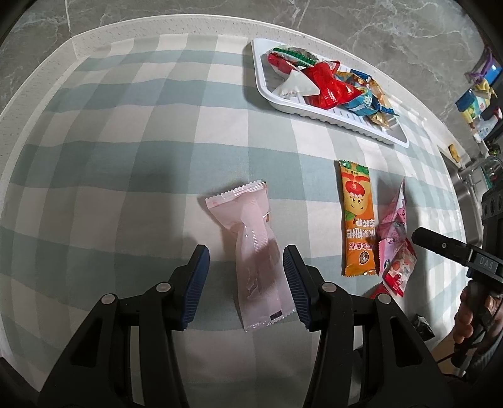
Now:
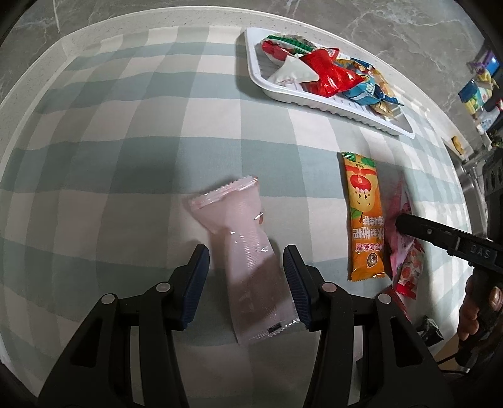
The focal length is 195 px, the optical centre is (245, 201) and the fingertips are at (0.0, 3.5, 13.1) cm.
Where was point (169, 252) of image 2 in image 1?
[184, 245]
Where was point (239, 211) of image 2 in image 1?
[250, 209]
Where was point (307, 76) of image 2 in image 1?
[309, 90]
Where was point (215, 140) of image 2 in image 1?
[225, 146]
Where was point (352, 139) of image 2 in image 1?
[349, 148]
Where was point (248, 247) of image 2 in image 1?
[257, 241]
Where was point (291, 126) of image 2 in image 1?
[293, 136]
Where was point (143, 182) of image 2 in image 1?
[160, 182]
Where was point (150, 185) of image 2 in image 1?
[166, 185]
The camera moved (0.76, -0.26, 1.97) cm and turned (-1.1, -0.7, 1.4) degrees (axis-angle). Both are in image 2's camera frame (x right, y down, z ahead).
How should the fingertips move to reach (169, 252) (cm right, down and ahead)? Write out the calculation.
Match in image 1: (184, 245)
Lens distortion: too large to triangulate
Depth ≈ 12.2 cm
Right of the camera ≈ -5.2 cm
Down from the camera ≈ 3.4 cm
From the fingertips = (right, down, depth) - fingertips = (-5.2, 3.4, 12.2) - (0.0, 3.5, 13.1) = (-5.2, -0.1, -0.9) cm
Would closing now pinch that exact spot? no
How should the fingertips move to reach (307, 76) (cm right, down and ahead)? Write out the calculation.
Match in image 1: (309, 90)
Lens distortion: too large to triangulate
Depth ≈ 16.0 cm
Right of the camera ≈ 6.2 cm
Down from the camera ≈ -12.7 cm
From the fingertips = (right, down, depth) - fingertips = (6.2, -12.7, 16.0) - (0.0, 3.5, 13.1) = (6.2, -16.2, 2.9) cm
Would closing now pinch that exact spot? no
